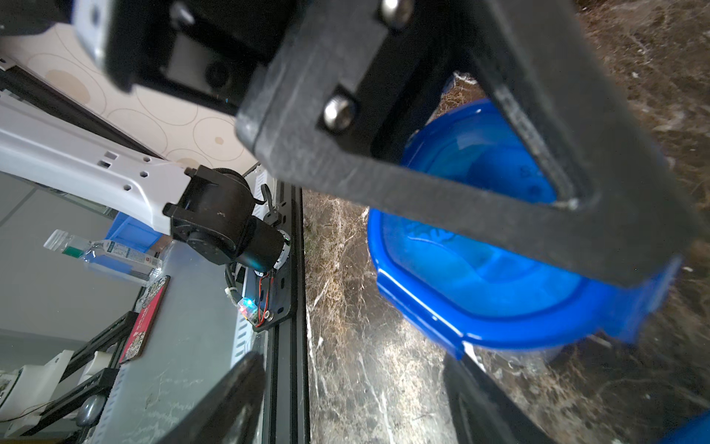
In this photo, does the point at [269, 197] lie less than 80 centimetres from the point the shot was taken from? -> Yes.
